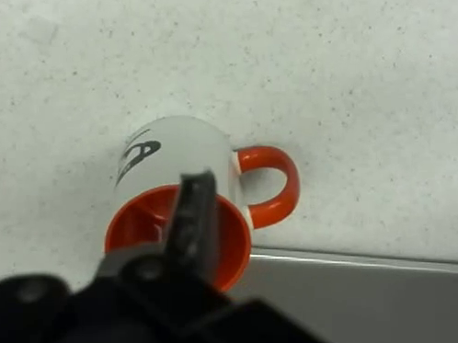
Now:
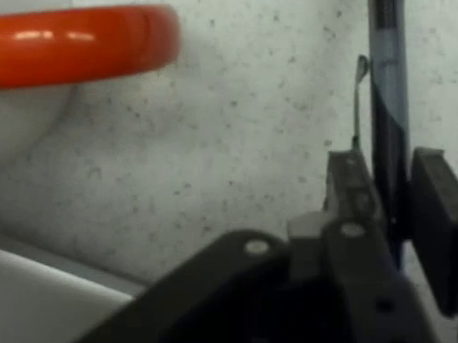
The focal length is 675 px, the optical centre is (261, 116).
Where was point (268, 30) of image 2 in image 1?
[317, 130]
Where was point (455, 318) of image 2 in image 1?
on the gripper
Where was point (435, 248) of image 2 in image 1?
on the gripper
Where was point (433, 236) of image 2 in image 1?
on the gripper
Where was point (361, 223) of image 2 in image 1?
on the gripper
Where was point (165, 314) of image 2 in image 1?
on the gripper
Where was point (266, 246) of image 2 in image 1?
on the gripper
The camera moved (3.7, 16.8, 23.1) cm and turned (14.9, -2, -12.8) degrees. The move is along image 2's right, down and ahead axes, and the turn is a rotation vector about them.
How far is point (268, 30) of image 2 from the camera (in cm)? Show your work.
Same point in image 1: (317, 130)
Lens distortion: small
Corrected for the turn = (317, 130) rotated by (-14.9, 2, 12.8) degrees = (319, 325)
Shift in y = 325 - 30 = 295 px
Pixels from centre = 325 - 116 = 209 px
Depth = (focal length · move down - pixels from centre · move ahead) / shift = (675 · 16.8 - 209 · 23.1) / 295 = (11340 - 4827.9) / 295 = 6512.1 / 295 = 22.1 cm
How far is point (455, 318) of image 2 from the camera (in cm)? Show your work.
Same point in image 1: it moves with the camera, so can't triangulate
Estimated depth ≈ 13.4 cm
